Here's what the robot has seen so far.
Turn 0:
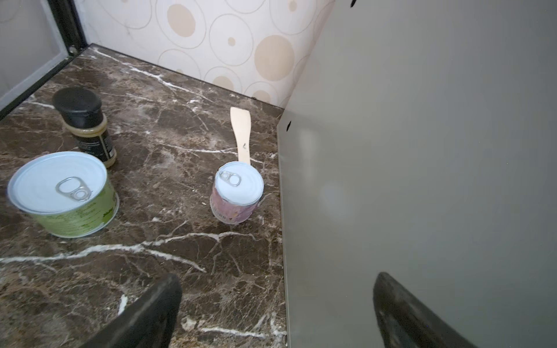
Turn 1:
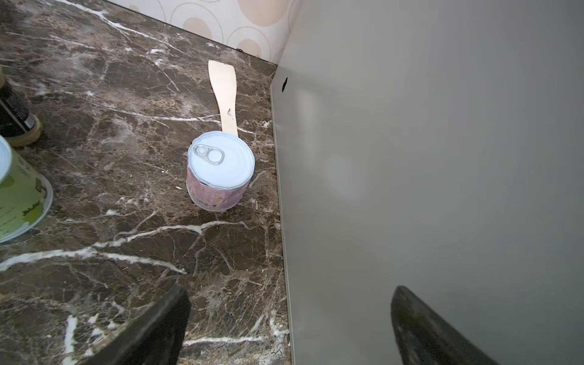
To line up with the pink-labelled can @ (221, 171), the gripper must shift left.
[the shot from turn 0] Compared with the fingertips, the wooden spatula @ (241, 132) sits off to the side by 0.073 metres left.
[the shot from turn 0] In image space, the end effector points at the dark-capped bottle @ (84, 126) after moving up.
